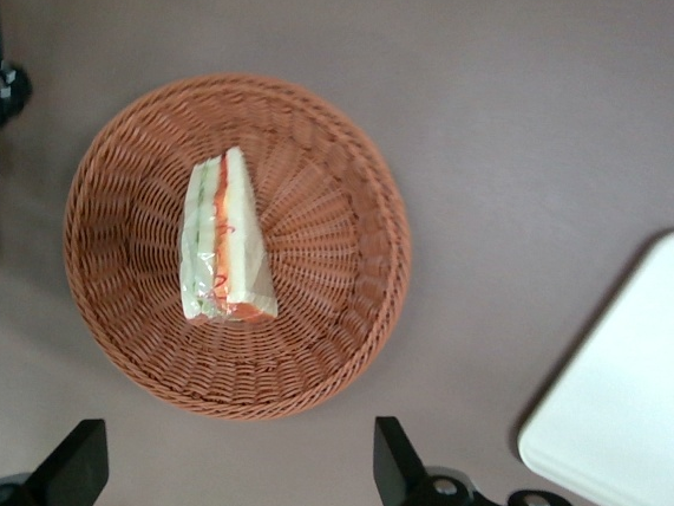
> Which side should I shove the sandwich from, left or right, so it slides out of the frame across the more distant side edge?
Left
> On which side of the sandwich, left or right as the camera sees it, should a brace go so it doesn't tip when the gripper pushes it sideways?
Left
